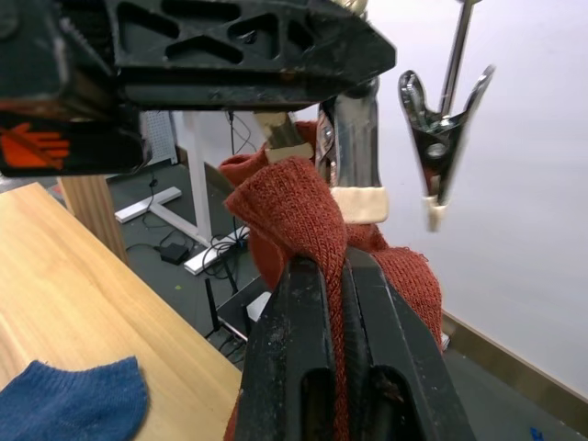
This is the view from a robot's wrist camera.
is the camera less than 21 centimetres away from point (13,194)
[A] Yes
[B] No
B
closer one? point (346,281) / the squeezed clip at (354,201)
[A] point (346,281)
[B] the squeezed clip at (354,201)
A
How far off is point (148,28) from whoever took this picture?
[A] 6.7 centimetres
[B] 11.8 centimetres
A
